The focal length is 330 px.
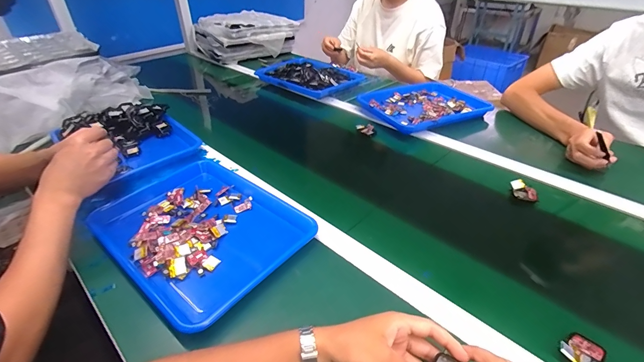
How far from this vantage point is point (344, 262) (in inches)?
19.87

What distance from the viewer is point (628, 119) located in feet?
2.712

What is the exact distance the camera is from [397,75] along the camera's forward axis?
1.120 m

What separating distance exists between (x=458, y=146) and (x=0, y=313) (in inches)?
32.96

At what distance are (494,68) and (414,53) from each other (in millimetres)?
1644

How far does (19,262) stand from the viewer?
42.6 centimetres

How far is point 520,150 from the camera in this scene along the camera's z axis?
77.6 centimetres

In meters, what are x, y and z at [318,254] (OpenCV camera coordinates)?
(-0.006, 0.113, 0.505)

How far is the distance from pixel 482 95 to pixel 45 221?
2.246 meters

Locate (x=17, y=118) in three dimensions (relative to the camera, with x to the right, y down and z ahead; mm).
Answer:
(-733, -151, 790)

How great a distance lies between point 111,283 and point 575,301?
1.140 meters

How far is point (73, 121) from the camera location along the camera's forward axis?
0.783 metres

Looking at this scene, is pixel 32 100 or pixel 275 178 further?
pixel 32 100

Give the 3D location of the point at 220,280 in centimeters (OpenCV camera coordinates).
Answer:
(-14.4, 14.2, 46.8)

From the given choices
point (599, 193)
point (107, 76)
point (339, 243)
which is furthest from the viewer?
point (107, 76)

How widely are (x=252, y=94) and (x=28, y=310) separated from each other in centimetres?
111.8

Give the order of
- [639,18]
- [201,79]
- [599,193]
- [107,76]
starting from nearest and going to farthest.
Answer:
[599,193] → [639,18] → [107,76] → [201,79]

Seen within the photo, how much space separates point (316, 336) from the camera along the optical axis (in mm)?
343

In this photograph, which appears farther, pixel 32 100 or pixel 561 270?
pixel 561 270

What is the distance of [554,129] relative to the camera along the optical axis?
77.9 cm

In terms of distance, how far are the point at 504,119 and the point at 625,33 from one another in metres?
0.303

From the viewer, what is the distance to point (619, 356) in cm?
38.0

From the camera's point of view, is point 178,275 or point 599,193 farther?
point 599,193
